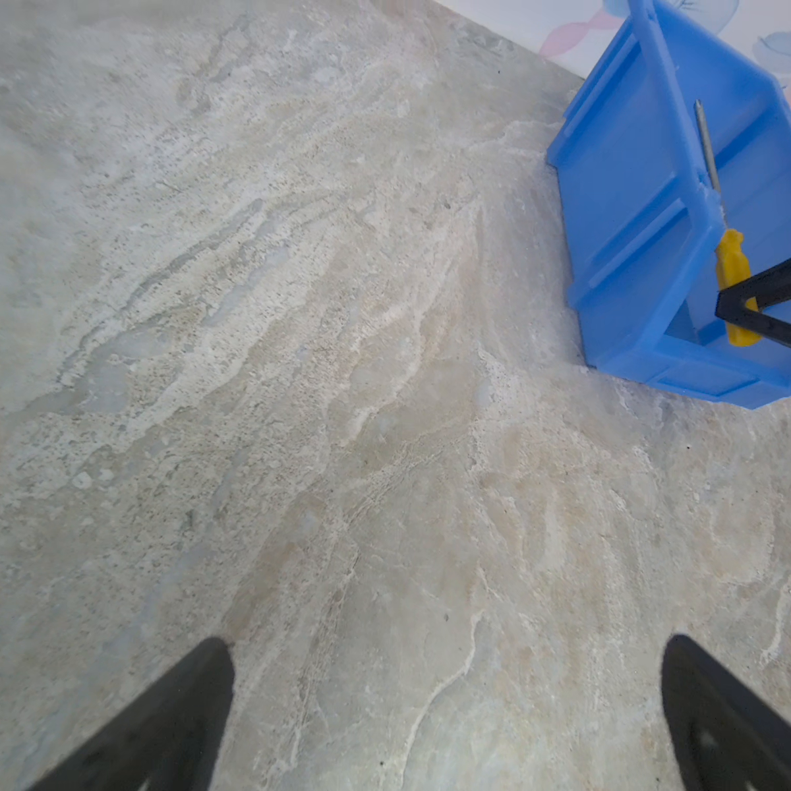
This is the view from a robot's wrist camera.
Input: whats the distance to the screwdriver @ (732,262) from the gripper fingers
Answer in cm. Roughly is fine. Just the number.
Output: 28
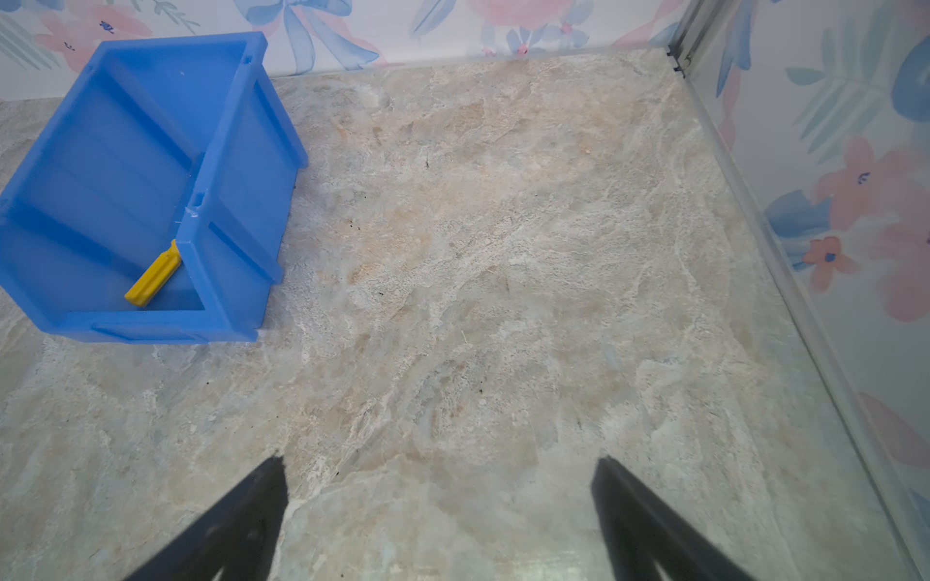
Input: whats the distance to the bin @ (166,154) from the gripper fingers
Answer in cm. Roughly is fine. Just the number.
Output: 43
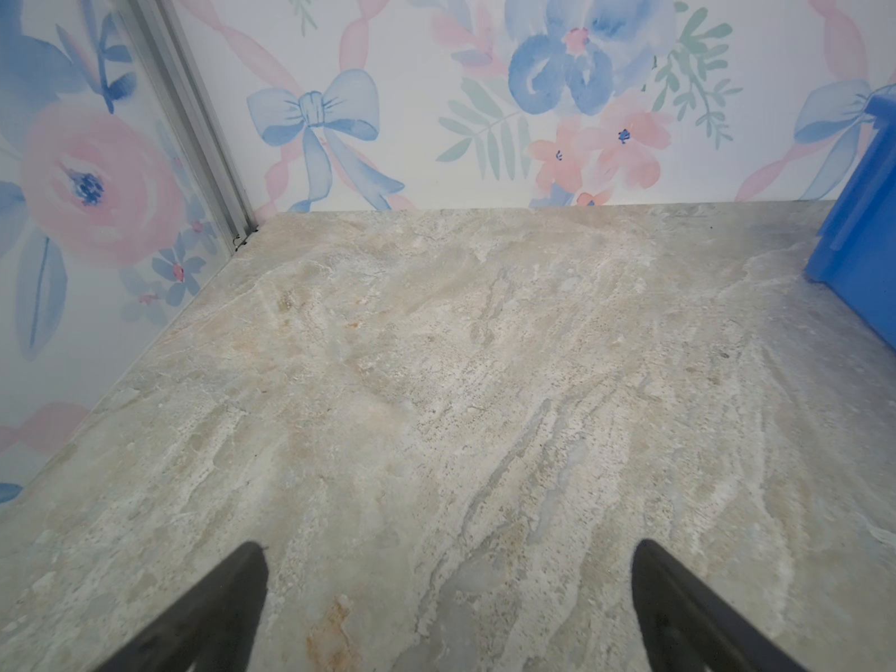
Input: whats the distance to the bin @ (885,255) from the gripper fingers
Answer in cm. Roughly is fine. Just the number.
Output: 32
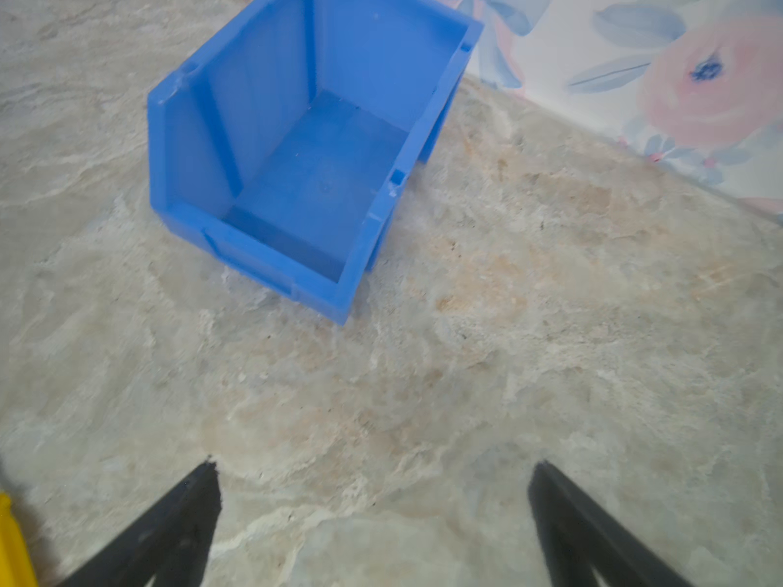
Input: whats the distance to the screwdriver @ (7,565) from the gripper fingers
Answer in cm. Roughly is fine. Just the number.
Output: 25
